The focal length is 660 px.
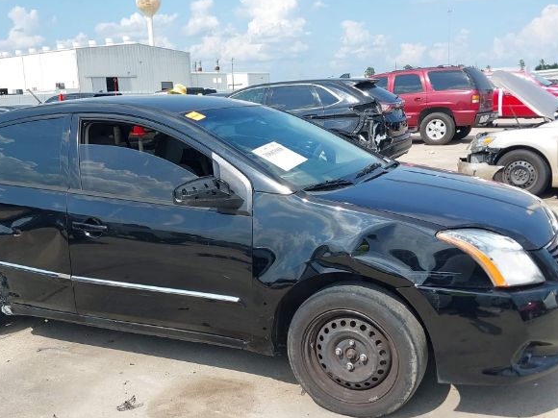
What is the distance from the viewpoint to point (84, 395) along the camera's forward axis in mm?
3844

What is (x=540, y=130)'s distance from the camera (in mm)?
8912

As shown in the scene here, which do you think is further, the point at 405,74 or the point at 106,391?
the point at 405,74

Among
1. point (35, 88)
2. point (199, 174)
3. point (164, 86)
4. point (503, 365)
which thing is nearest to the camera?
point (503, 365)

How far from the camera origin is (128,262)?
3.90m

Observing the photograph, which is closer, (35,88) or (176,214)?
(176,214)

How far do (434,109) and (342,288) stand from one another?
528 inches

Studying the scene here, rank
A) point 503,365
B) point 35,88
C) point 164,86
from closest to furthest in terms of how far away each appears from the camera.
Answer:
point 503,365 → point 164,86 → point 35,88

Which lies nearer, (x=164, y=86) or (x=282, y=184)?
(x=282, y=184)

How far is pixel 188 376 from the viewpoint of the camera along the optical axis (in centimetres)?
405

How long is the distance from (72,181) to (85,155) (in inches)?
7.2

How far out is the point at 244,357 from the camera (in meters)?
4.30

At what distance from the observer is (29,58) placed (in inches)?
2436

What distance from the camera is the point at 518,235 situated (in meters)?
3.39

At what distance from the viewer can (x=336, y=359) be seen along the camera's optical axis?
3.45 metres

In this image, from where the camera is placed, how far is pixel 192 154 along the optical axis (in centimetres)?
388

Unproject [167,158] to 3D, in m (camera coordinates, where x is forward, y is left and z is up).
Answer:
(3.94, 0.67, 0.31)

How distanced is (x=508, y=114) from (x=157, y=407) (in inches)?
654

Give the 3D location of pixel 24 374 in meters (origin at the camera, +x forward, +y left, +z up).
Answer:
(4.16, 1.66, -1.08)

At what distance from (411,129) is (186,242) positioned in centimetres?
1343

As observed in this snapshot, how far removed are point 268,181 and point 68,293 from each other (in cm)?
158

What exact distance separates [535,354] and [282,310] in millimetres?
1286

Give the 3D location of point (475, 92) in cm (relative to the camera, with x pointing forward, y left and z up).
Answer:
(1567, -455, 269)
